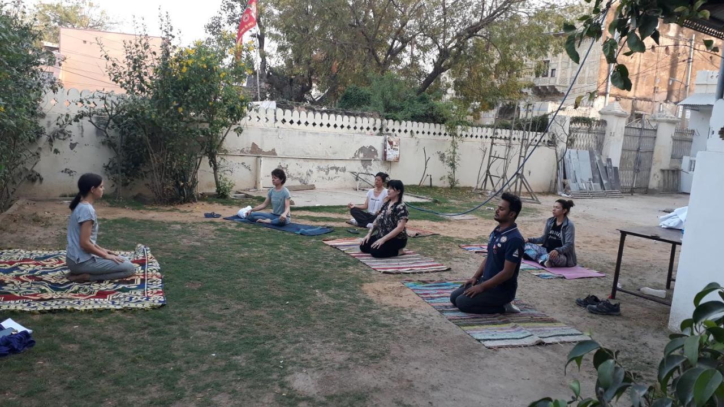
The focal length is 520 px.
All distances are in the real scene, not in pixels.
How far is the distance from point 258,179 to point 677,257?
329 inches

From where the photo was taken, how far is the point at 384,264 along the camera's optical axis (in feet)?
21.0

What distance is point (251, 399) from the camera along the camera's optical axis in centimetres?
303

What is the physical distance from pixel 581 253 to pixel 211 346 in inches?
250

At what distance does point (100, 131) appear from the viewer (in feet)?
32.1

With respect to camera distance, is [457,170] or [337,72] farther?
[337,72]

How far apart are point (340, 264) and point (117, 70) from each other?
5.79 meters

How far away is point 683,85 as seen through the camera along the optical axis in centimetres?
3117

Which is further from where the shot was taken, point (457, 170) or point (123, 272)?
point (457, 170)

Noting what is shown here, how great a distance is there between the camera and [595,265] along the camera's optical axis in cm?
738

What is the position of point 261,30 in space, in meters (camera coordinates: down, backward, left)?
(-6.92, -20.84, 4.05)

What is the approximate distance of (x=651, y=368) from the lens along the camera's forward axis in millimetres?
3926

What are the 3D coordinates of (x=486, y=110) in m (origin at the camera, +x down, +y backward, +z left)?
(-3.76, -21.03, -5.02)

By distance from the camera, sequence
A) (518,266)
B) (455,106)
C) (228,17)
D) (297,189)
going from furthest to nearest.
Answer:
(228,17), (455,106), (297,189), (518,266)

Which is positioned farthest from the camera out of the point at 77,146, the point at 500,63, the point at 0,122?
the point at 500,63

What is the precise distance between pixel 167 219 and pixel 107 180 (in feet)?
8.18

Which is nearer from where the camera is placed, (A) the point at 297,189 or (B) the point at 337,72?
(A) the point at 297,189

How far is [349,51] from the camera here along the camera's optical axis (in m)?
18.2

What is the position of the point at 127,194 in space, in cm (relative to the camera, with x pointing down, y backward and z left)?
(-17, -1015, 457)

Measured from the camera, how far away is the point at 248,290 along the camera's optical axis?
5.01m

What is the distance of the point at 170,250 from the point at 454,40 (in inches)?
543

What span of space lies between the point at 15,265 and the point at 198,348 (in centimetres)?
272

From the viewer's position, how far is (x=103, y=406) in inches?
111
